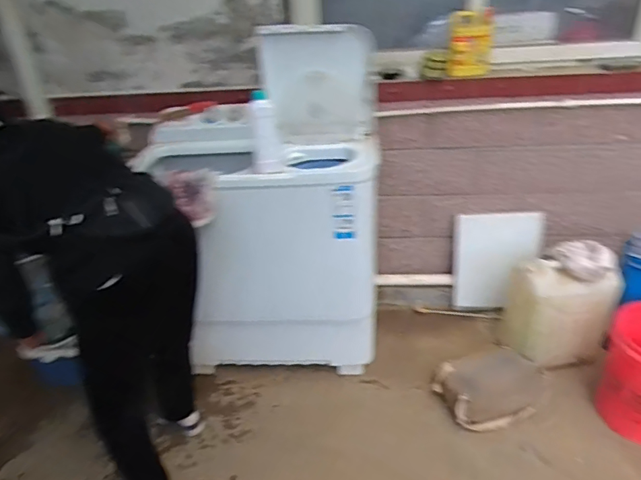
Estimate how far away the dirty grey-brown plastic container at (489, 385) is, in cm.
170.8
